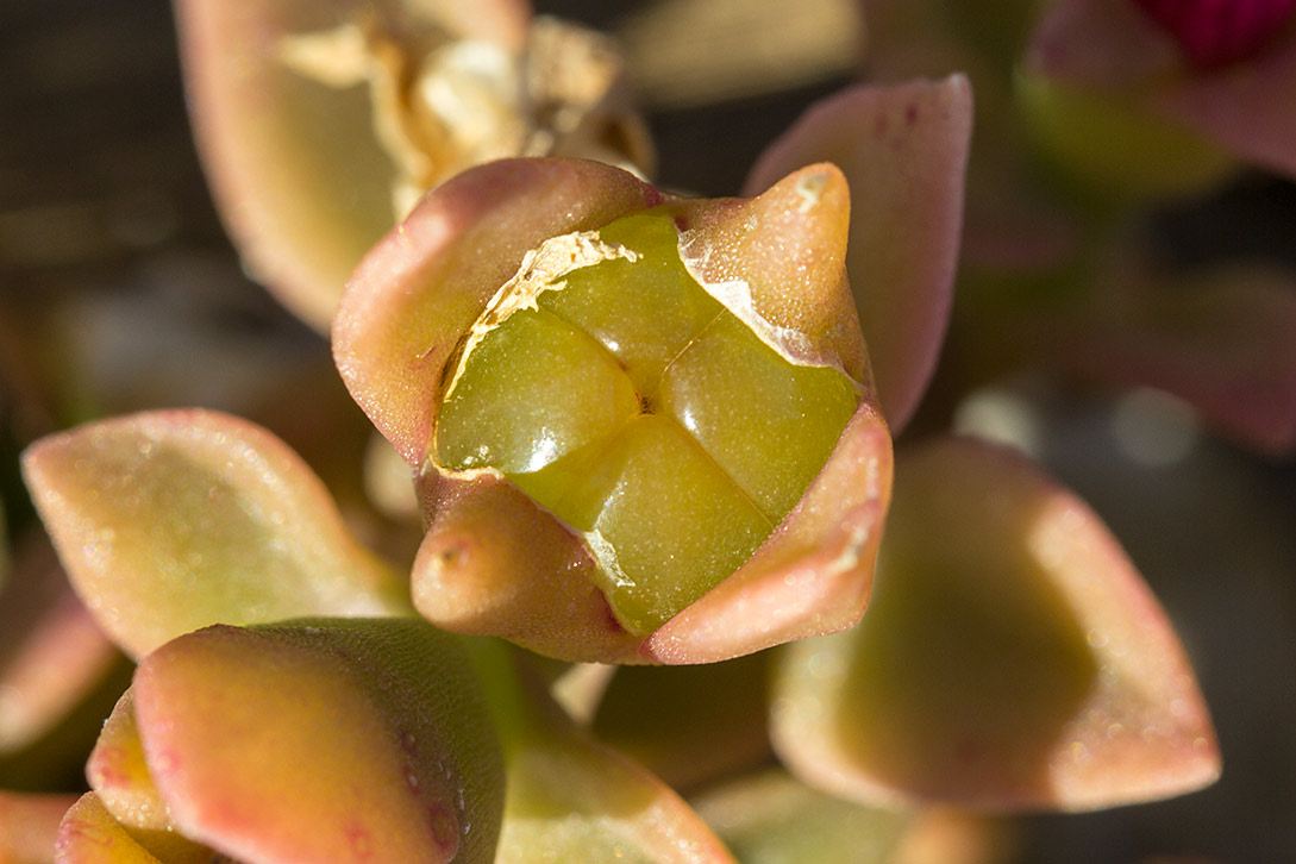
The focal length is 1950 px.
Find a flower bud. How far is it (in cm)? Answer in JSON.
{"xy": [626, 409], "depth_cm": 4.0}
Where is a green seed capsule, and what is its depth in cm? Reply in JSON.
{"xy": [640, 419], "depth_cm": 4.1}
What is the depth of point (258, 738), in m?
0.037
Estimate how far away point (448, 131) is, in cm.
5.6
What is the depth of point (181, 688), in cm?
3.7
